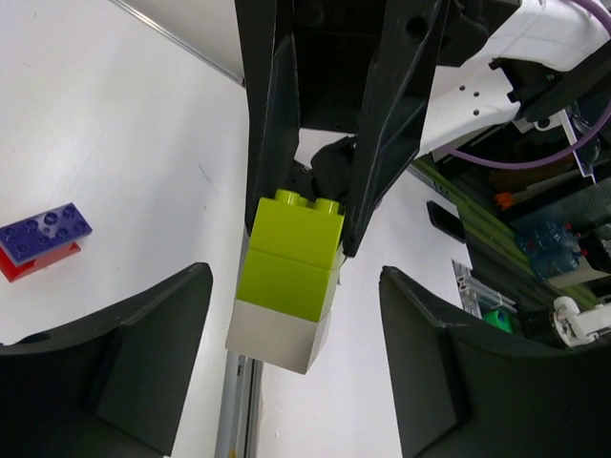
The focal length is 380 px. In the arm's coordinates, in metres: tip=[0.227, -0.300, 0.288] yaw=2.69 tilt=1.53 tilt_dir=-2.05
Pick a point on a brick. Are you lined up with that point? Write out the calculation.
Brick: at (296, 248)
Where the gripper would land if lowered straight down: (290, 274)
Error right in the image ≈ -0.009 m
Error up in the image ≈ 0.000 m
Image right, in the arm's axes = (cos(yaw), sin(yaw)) = (cos(2.69), sin(2.69)) = (-0.900, 0.436)
Image up, in the arm's axes = (-sin(yaw), cos(yaw)) = (-0.436, -0.900)
Move = error right × image right + error up × image up = -0.009 × (-0.900, 0.436) + 0.000 × (-0.436, -0.900) = (0.008, -0.004) m
Goal = tip + move = (0.227, -0.300) + (0.008, -0.004) = (0.235, -0.304) m
Distance to move = √(0.008² + (-0.004)²) = 0.009 m
Lined up (within 0.02 m)? 0.009 < 0.02, so yes
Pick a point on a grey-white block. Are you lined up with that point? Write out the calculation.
Grey-white block: at (277, 334)
Where the gripper would land if lowered straight down: (290, 274)
Error right in the image ≈ -0.003 m
Error up in the image ≈ -0.025 m
Image right, in the arm's axes = (cos(yaw), sin(yaw)) = (cos(2.69), sin(2.69)) = (-0.900, 0.436)
Image up, in the arm's axes = (-sin(yaw), cos(yaw)) = (-0.436, -0.900)
Move = error right × image right + error up × image up = -0.003 × (-0.900, 0.436) + (-0.025) × (-0.436, -0.900) = (0.014, 0.021) m
Goal = tip + move = (0.227, -0.300) + (0.014, 0.021) = (0.241, -0.279) m
Distance to move = √(0.014² + 0.021²) = 0.025 m
Lined up (within 0.02 m)? 0.025 ≥ 0.02, so no
